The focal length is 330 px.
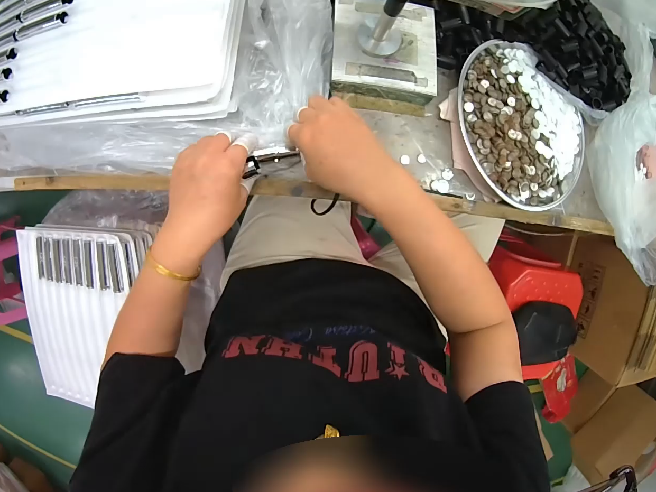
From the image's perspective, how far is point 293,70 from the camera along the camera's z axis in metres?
0.325

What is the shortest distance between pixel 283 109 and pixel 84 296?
509 millimetres

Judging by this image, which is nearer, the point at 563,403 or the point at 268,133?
the point at 268,133

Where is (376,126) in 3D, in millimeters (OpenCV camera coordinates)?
(62, -144, 379)

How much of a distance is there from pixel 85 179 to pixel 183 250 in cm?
21.6

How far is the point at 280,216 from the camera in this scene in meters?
0.502

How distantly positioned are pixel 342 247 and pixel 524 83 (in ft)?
1.187

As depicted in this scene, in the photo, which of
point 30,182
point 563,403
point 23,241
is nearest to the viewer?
point 30,182

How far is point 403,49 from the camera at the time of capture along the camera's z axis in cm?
31.9

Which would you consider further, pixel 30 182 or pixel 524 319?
pixel 524 319

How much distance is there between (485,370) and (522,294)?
17.50 inches

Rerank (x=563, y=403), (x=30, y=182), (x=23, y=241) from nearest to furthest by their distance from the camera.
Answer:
(x=30, y=182) → (x=23, y=241) → (x=563, y=403)

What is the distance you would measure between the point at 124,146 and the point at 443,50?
0.414m

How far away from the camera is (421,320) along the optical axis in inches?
16.01

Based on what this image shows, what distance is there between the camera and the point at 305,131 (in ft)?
0.948

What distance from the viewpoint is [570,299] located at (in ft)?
2.034

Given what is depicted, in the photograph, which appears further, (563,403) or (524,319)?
(563,403)

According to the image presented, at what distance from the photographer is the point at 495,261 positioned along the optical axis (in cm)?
64.3

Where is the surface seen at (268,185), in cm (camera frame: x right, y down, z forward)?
(-6.6, -6.8, 35.9)

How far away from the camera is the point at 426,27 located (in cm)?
31.3

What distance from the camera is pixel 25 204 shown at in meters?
1.056

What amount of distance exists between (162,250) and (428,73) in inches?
13.43

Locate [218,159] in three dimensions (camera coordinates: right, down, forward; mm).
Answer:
(-95, -77, 269)
